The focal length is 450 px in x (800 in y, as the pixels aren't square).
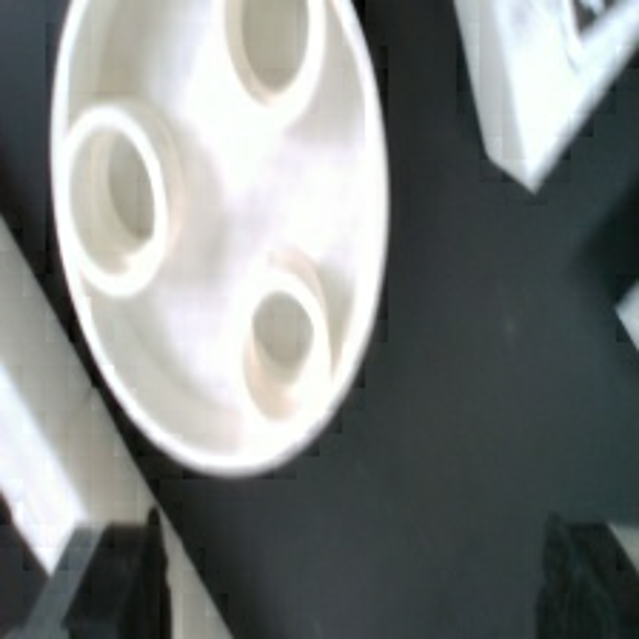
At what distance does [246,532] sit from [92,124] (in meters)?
0.11

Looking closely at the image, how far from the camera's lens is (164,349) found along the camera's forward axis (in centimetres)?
16.5

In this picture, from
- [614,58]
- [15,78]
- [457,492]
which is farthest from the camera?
[457,492]

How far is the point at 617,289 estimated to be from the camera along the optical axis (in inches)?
6.92

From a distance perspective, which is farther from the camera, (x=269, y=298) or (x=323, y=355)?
(x=269, y=298)

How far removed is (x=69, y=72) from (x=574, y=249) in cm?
17.7

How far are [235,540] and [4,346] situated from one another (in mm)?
94

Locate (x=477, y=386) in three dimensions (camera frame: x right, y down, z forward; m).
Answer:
(0.062, 0.016, 0.182)

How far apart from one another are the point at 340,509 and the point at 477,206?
88 mm

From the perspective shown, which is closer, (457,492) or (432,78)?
(432,78)

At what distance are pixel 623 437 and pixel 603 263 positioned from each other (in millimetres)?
45

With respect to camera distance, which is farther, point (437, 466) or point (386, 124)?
point (437, 466)

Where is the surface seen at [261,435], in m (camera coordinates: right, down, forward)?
(-0.022, 0.023, 0.155)

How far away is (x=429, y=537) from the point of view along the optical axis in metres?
0.19

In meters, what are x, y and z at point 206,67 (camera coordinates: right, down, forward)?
(-0.039, -0.047, 0.152)

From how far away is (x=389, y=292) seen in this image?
0.17 meters

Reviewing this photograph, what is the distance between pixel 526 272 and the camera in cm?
17.4

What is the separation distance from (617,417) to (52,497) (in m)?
0.22

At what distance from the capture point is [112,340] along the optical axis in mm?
149

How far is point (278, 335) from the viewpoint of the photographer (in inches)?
6.74

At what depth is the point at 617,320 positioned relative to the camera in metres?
0.18

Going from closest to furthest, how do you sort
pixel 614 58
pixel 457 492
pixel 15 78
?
pixel 614 58
pixel 15 78
pixel 457 492

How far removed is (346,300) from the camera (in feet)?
0.54
